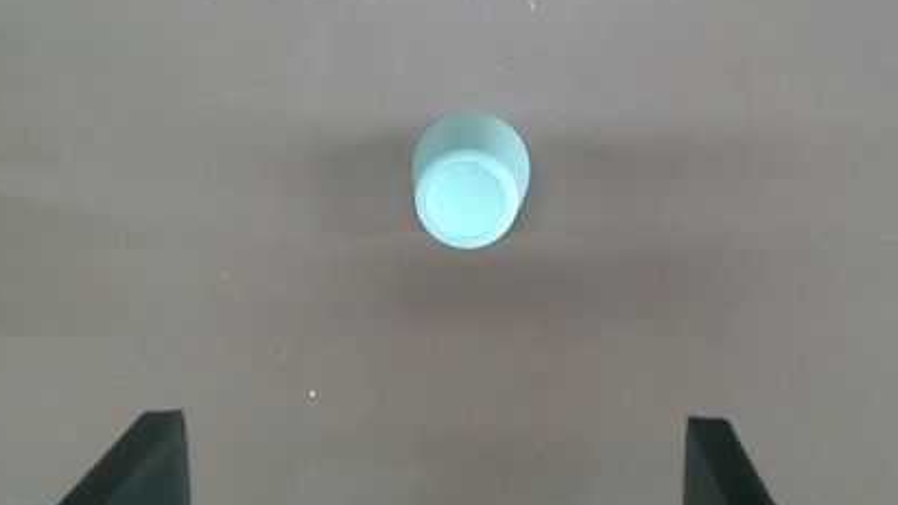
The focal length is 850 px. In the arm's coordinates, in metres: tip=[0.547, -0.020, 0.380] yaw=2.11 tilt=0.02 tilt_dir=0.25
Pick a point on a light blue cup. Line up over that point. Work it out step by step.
Light blue cup: pixel (468, 158)
Spot straight below the gripper: (478, 169)
Error right in the picture ~ -0.004 m
Error up in the picture ~ 0.006 m
Picture right, in the arm's axes = (cos(yaw), sin(yaw)) = (cos(2.11), sin(2.11)) = (-0.513, 0.858)
Picture up, in the arm's axes = (-sin(yaw), cos(yaw)) = (-0.858, -0.513)
Move = error right * picture right + error up * picture up = -0.004 * (-0.513, 0.858) + 0.006 * (-0.858, -0.513) = (-0.003, -0.007) m
New position = tip + move = (0.547, -0.020) + (-0.003, -0.007) = (0.544, -0.027) m
Distance to move = sqrt((-0.003)**2 + (-0.007)**2) = 0.008 m
Lined up before moving (within 0.02 m)? 0.008 < 0.02, so yes
